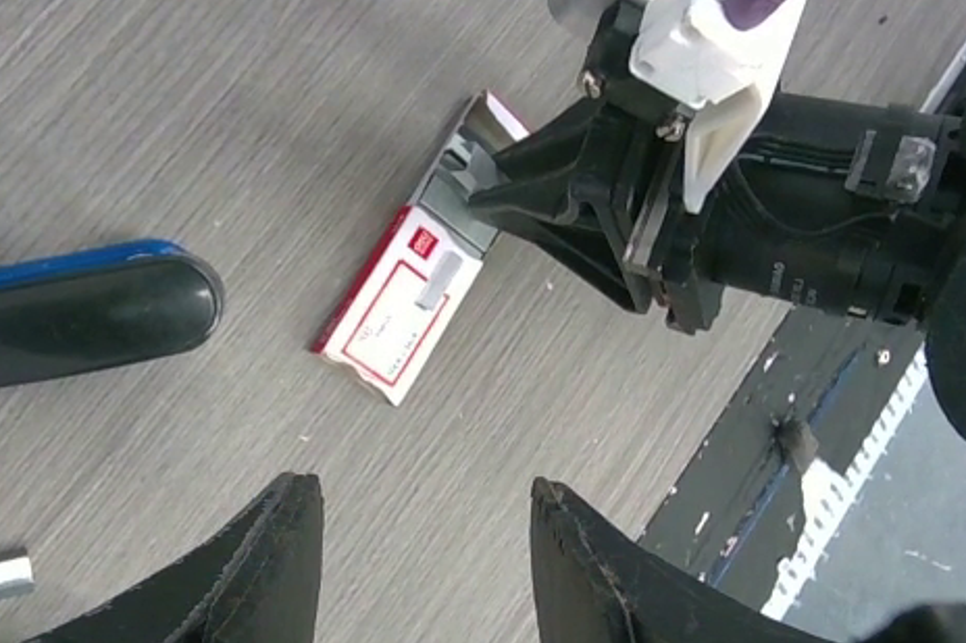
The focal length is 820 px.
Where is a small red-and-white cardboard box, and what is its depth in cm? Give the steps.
Position in the image: (394, 315)
Opposite edges: (356, 376), (516, 120)
Size in the image = sqrt((516 - 356)**2 + (376 - 120)**2) = 302 px
Actual size ~ 12.1 cm
Distance = focal length * actual size / size in the image = 820 * 12.1 / 302 = 32.9 cm
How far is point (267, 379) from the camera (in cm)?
30.3
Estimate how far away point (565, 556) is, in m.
0.107
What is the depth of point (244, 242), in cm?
29.2
